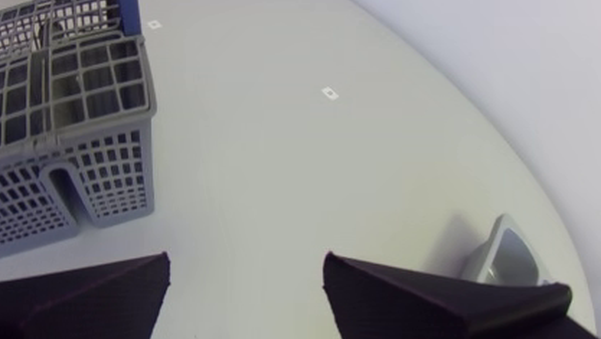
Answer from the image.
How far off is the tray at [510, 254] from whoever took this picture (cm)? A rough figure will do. 29cm.
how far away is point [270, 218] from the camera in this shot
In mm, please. 266mm.
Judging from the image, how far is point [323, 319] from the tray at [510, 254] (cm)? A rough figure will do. 22cm.
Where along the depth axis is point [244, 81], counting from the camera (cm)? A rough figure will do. 34cm.
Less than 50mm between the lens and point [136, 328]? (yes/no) No.
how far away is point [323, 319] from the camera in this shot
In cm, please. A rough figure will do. 23cm.
